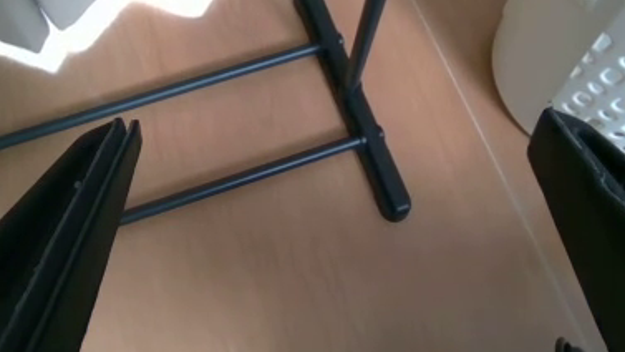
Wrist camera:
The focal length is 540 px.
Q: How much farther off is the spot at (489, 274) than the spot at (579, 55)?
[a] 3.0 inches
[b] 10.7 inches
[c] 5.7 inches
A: [c]
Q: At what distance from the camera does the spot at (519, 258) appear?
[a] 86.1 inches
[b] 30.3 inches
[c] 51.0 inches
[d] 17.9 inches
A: [b]
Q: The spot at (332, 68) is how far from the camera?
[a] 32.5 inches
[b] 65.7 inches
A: [a]
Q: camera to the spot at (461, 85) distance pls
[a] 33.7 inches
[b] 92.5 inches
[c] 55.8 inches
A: [a]
